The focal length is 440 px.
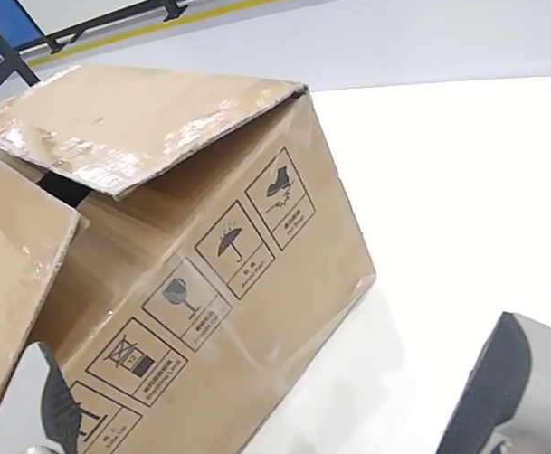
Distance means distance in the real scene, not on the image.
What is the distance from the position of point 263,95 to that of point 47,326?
6.01 inches

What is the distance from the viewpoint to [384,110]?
460 mm

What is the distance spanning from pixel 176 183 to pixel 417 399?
0.646ft

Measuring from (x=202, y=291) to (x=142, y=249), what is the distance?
0.036 metres

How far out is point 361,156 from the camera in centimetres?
43.1

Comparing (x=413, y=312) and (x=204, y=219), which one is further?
(x=413, y=312)

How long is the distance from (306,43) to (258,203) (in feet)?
6.676

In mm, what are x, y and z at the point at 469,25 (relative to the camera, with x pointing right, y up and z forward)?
(715, 736, 1662)

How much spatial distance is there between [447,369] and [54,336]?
22.8 cm

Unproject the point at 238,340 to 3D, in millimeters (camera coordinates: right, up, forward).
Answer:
(-22, -69, 248)

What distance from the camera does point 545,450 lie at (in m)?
0.069

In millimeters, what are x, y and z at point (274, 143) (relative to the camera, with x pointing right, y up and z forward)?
(-1, 39, 226)

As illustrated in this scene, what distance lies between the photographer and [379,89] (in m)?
0.484

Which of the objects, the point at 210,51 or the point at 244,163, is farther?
the point at 210,51

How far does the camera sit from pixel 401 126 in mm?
434

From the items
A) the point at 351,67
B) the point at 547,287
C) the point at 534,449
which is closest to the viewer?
the point at 534,449

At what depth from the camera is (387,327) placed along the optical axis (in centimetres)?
30.3

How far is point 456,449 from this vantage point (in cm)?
8.3

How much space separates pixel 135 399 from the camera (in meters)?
0.210

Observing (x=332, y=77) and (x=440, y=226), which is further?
(x=332, y=77)

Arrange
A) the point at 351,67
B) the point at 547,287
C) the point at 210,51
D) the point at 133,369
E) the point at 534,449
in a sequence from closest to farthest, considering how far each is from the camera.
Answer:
1. the point at 534,449
2. the point at 133,369
3. the point at 547,287
4. the point at 351,67
5. the point at 210,51

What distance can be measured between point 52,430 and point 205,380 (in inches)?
6.31

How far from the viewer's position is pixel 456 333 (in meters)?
0.279
